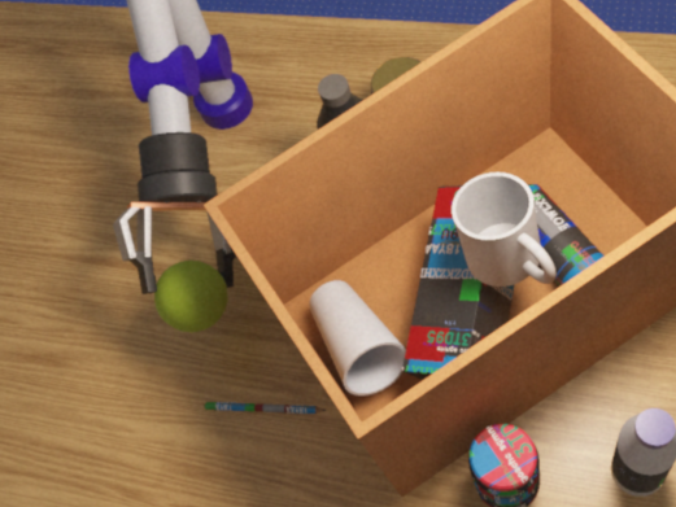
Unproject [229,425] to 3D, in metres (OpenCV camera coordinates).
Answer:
(-0.115, 0.182, 0.910)

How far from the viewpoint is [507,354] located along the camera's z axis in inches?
27.14

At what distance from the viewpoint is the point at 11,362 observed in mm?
1005

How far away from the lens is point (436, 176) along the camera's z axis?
3.065 ft

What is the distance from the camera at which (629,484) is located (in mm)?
760

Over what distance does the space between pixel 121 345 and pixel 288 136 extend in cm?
31.8

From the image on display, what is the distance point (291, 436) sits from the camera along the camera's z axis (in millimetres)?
890

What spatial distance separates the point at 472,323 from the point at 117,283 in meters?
0.445

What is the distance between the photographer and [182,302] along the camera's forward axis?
2.808 ft

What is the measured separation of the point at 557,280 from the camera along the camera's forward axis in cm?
87.0

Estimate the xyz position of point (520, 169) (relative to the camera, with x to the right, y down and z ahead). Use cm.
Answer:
(20.4, -9.4, 97.2)

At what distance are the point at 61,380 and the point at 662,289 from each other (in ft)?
2.125

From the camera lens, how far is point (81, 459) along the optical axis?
3.050ft

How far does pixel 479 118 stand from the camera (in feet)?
2.939

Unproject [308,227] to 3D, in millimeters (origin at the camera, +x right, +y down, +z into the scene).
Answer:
(-30, -26, 873)
